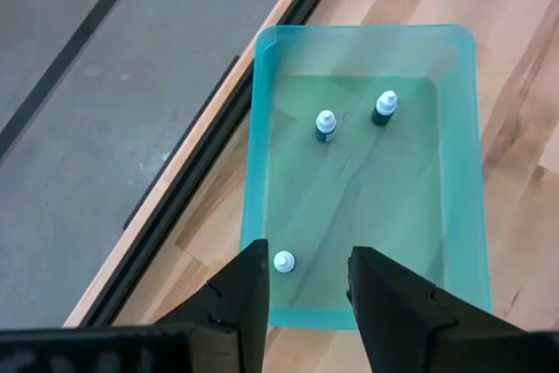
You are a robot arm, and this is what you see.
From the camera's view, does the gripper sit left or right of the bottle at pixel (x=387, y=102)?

left

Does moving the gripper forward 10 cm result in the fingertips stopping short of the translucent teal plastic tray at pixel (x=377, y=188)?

yes

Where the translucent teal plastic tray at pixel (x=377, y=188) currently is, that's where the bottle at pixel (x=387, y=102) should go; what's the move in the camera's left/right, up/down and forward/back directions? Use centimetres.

0.2 cm to the left / 7.7 cm down / 2.5 cm forward

